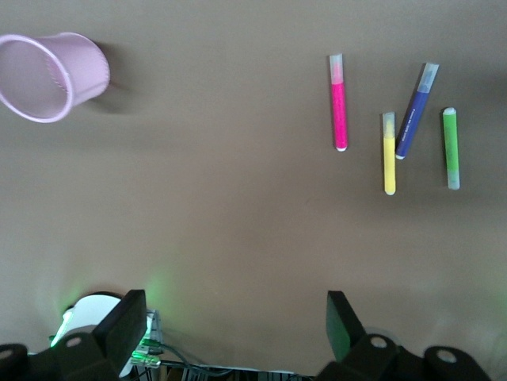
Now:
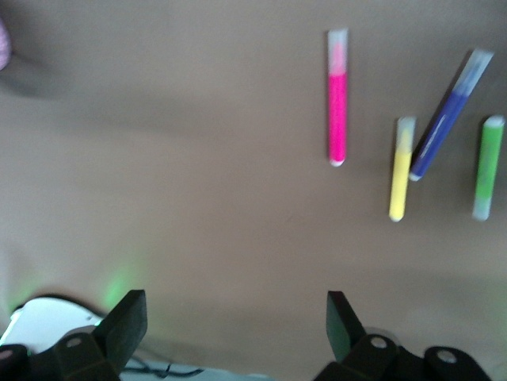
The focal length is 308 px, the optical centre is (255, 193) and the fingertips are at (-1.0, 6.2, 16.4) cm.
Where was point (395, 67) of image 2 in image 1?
[376, 77]
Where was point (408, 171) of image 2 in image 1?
[394, 153]
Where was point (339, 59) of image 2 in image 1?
[338, 73]
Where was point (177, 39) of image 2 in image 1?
[226, 67]
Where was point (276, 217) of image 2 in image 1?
[297, 199]
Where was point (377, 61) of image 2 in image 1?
[363, 74]
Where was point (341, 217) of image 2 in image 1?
[348, 195]
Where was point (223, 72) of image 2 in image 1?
[257, 88]
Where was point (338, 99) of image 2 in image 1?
[339, 101]
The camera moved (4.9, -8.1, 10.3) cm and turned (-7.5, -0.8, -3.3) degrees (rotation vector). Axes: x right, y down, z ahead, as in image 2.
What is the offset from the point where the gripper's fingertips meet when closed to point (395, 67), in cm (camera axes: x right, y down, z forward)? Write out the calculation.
Same point in image 1: (376, 77)
Lens distortion: small
Corrected for the turn = (376, 77) rotated by (7.5, 0.8, 3.3) degrees = (397, 35)
Disparity in y = 35 − 67 = -32 px
Pixels from centre = 35 − 193 = -158 px
Depth = (focal length × move down − pixels from centre × move ahead) / disparity = (308 × (-8.1) − (-158) × 10.3) / (-32) = (-2494.8 − (-1627.4)) / (-32) = -867.4 / (-32) = 27.1 cm
Right of the camera ≈ 12.5 cm
Down from the camera ≈ -11.2 cm
Offset = (right, down, depth) − fingertips = (12.5, -11.2, 27.1) − (-1.0, 6.2, 16.4) = (13.5, -17.4, 10.7) cm
If I closed now, would that point be between the fingertips? no
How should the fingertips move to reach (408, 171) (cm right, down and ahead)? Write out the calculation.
Same point in image 1: (394, 153)
Lens distortion: small
Corrected for the turn = (394, 153) rotated by (7.5, 0.8, 3.3) degrees = (406, 119)
Disparity in y = 119 − 171 = -52 px
Pixels from centre = 119 − 193 = -74 px
Depth = (focal length × move down − pixels from centre × move ahead) / disparity = (308 × (-8.1) − (-74) × 10.3) / (-52) = (-2494.8 − (-762.2)) / (-52) = -1732.6 / (-52) = 33.3 cm
Right of the camera = (x − centre x) × depth / focal length = (408 − 255) × 33.3 / 308 = 16.5 cm
Down from the camera = (y − centre y) × depth / focal length = (171 − 193) × 33.3 / 308 = -2.4 cm
Offset = (right, down, depth) − fingertips = (16.5, -2.4, 33.3) − (-1.0, 6.2, 16.4) = (17.5, -8.6, 16.9) cm
If I closed now, would that point be between the fingertips? no
